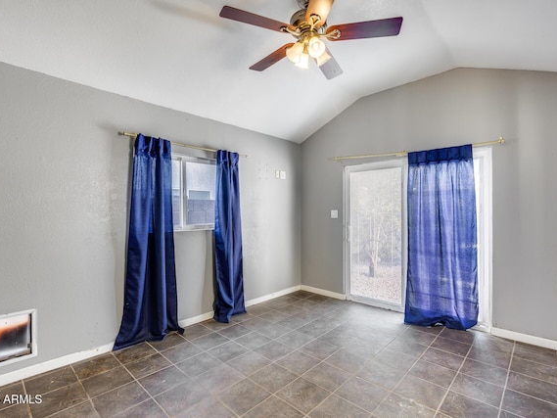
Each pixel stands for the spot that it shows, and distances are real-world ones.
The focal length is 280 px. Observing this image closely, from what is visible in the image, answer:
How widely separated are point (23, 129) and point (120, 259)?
134cm

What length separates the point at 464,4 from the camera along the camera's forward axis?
6.62 feet

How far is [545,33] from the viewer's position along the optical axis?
2051mm

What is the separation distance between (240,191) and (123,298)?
183 cm

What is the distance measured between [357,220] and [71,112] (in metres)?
3.52

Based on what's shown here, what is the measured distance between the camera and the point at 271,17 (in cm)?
230

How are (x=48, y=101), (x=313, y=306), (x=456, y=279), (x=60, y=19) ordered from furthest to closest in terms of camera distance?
(x=313, y=306) → (x=456, y=279) → (x=48, y=101) → (x=60, y=19)

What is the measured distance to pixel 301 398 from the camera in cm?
200

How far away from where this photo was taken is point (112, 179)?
2.76 metres

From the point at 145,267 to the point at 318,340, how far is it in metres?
1.92

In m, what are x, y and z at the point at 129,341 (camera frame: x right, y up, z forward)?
(-1.47, -1.31, 2.81)

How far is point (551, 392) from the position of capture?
2002mm

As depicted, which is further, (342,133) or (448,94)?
(342,133)

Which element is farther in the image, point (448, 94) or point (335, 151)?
point (335, 151)

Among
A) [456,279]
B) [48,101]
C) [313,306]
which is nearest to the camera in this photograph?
[48,101]

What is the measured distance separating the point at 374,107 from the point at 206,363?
11.9 ft

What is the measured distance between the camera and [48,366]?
2396 mm

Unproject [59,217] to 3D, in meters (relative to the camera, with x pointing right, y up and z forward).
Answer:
(-1.89, -0.08, 2.47)

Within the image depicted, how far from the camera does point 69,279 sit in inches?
99.2

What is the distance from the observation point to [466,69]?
306cm

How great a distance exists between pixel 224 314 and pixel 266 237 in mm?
1253

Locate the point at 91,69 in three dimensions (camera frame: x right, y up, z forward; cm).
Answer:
(-162, 121, 247)

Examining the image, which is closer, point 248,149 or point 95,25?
point 95,25
